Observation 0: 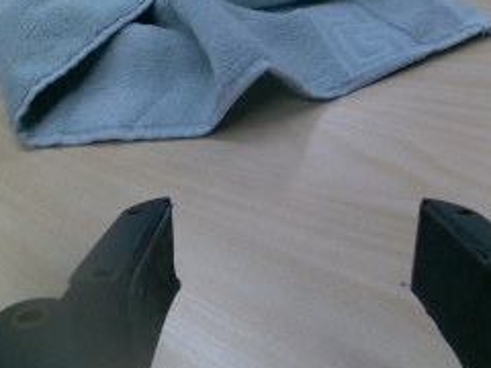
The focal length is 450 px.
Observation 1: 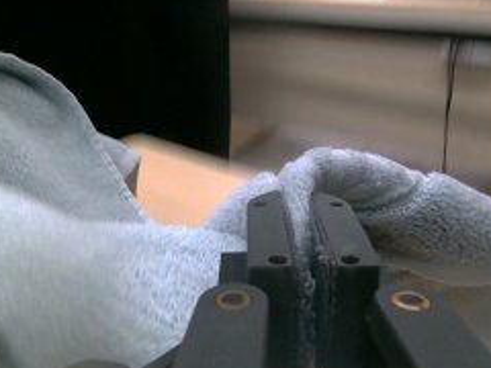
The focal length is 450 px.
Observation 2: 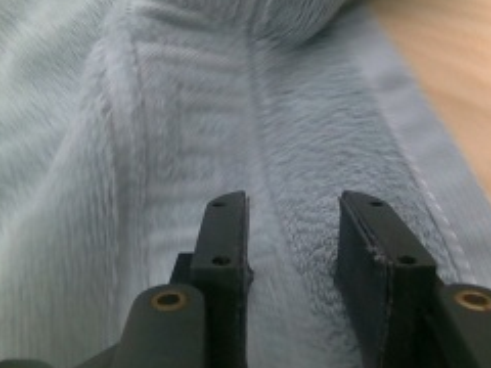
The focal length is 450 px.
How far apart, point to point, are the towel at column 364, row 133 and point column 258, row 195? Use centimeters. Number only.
4
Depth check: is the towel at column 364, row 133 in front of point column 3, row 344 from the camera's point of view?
no
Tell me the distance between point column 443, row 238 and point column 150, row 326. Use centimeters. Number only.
7
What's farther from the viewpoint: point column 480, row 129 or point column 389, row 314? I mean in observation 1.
point column 480, row 129
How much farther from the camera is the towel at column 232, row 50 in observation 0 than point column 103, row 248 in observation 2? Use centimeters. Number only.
11
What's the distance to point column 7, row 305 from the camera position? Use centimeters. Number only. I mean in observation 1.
11
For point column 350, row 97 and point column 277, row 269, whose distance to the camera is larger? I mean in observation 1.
point column 350, row 97
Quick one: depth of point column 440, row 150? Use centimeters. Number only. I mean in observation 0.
19
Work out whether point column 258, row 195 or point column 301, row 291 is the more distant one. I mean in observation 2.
point column 258, row 195
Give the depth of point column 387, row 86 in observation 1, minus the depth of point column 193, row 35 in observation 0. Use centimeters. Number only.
117
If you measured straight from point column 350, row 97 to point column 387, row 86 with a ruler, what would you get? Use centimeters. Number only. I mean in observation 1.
13
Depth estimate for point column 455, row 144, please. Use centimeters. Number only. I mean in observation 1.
139
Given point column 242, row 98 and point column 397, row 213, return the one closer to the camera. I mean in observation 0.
point column 397, row 213
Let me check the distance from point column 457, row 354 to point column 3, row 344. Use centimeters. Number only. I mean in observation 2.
10
